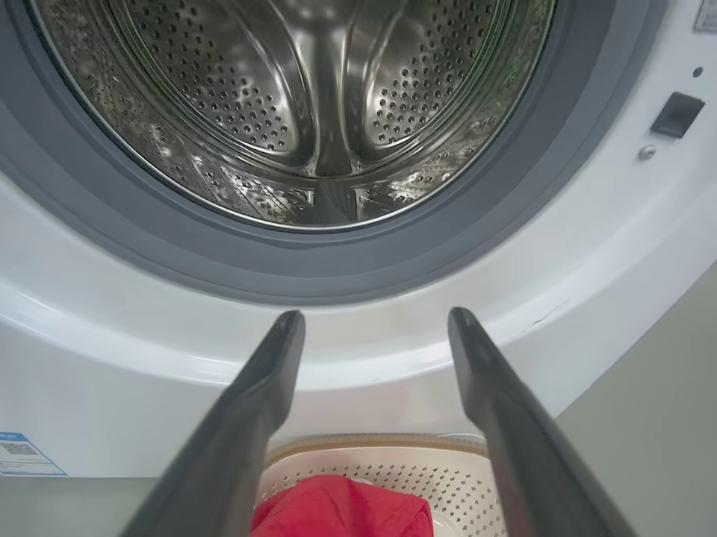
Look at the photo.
checking depth order, the clothes at pixel (345, 510) or pixel (334, 438) nearer the camera?
a. the clothes at pixel (345, 510) b. pixel (334, 438)
a
I'd like the distance from the camera to pixel (431, 98).
a. 439 mm b. 717 mm
a
Need depth of pixel (157, 232) from the camera.
a. 104 mm b. 223 mm c. 152 mm
b
Let me check the distance from pixel (334, 438) to the clothes at pixel (345, 510).
a. 64 mm b. 122 mm
a
